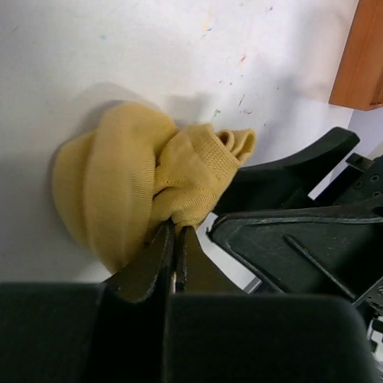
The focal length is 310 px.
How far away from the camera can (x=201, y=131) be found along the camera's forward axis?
0.138 meters

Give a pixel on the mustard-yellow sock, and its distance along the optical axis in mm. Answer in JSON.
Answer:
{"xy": [131, 187], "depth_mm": 117}

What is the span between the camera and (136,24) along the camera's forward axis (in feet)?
0.394

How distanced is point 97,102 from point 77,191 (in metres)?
0.034

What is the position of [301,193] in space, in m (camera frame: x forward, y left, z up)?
(0.207, -0.073, -0.001)

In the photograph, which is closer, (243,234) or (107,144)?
(107,144)

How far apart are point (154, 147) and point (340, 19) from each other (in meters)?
0.305

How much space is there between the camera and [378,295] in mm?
194

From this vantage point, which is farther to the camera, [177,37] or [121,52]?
[177,37]

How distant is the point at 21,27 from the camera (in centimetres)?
8.8

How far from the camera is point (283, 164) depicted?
200 millimetres

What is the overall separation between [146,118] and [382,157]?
0.152 metres

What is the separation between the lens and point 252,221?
0.137 m

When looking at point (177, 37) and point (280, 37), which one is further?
point (280, 37)

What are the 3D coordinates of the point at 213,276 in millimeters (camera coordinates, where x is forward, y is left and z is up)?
(84, -6, -23)

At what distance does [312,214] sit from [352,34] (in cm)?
32.8

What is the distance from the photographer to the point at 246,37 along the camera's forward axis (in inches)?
7.40

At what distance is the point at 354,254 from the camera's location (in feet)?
0.506
